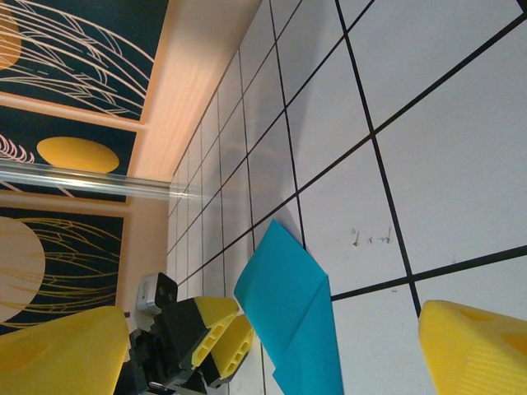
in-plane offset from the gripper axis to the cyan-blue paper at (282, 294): Right 15 millimeters / down 134 millimeters.
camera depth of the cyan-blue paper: 293 millimeters.
